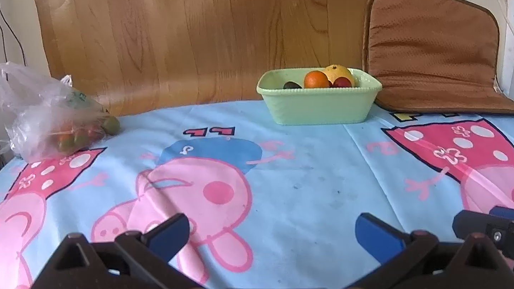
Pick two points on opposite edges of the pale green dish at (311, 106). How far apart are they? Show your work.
Actual size: about 15.2 cm
Opposite edges: (262, 97), (377, 94)
Size in pixels = sqrt((377 - 262)^2 + (97 - 94)^2) = 115 px
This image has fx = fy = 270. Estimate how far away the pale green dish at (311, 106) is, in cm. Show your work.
Depth = focal length * actual size / size in pixels = 270 * 15.2 / 115 = 35.7 cm
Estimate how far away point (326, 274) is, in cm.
15.9
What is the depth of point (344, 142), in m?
0.306
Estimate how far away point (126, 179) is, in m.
0.267
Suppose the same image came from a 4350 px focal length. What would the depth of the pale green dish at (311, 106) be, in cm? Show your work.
Depth = focal length * actual size / size in pixels = 4350 * 15.2 / 115 = 575.0 cm
